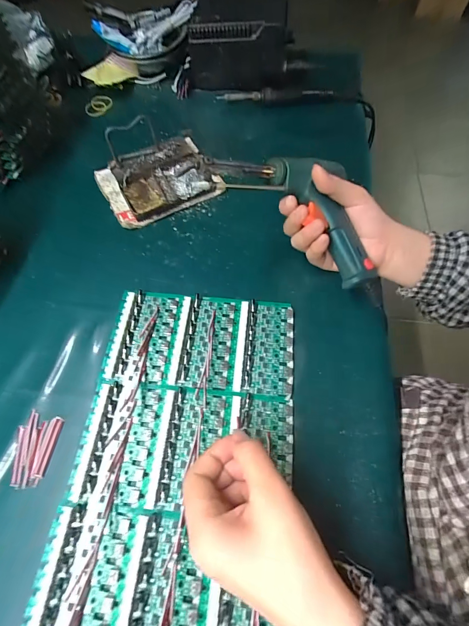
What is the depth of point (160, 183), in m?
0.401
